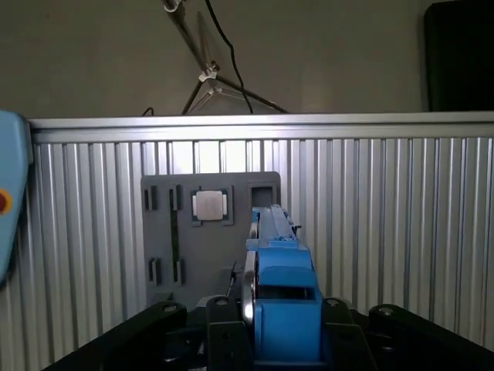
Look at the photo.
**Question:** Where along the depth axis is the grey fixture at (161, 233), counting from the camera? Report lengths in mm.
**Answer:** approximately 453 millimeters

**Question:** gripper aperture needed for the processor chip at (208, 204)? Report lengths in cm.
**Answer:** approximately 5.0 centimeters

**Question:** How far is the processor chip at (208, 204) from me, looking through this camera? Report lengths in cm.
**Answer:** approximately 43.5 centimeters

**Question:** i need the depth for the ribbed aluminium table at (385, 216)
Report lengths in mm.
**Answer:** approximately 456 millimeters

